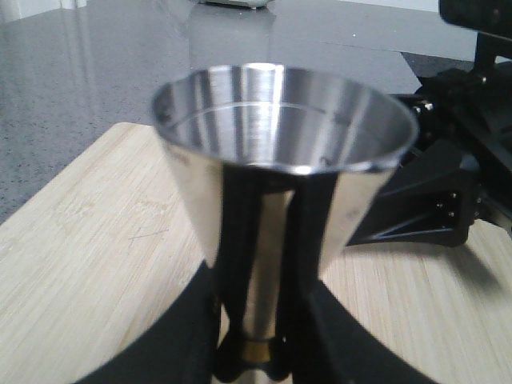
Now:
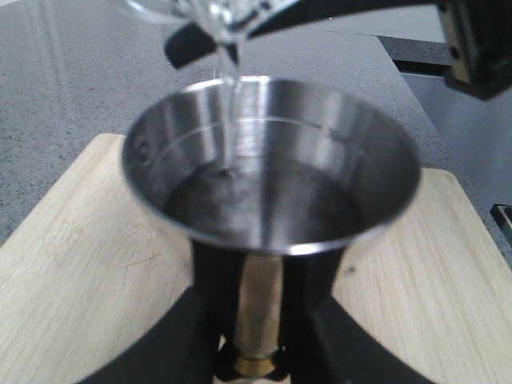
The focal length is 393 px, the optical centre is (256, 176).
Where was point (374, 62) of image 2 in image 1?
[396, 75]
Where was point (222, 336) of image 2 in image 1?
moved
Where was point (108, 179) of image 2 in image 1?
[123, 161]
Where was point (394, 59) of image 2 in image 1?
[419, 76]
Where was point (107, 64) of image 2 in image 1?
[133, 66]
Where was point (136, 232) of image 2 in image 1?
[145, 209]
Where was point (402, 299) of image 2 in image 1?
[409, 287]
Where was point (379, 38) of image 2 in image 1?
[403, 54]
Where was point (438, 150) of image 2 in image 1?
hidden
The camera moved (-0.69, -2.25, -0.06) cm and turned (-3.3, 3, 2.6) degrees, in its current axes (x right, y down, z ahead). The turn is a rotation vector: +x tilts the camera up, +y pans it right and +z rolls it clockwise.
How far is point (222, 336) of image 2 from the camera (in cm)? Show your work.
In image 1: it moved, so can't triangulate
Estimated depth ≈ 9.1 cm
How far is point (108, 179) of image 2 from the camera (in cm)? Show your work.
In image 1: (123, 161)
Lens distortion: small
Corrected for the turn = (123, 161) rotated by (3.3, -3, -2.6) degrees = (98, 144)
Parallax in y = 144 - 179 = -35 px
Pixels from centre = 144 - 176 = -32 px
Depth = (focal length × move down - pixels from centre × move ahead) / parallax = (393 × (-2.25) - (-32) × (-0.06)) / (-35) = (-884.25 - 1.92) / (-35) = -886.17 / (-35) = 25.3 cm
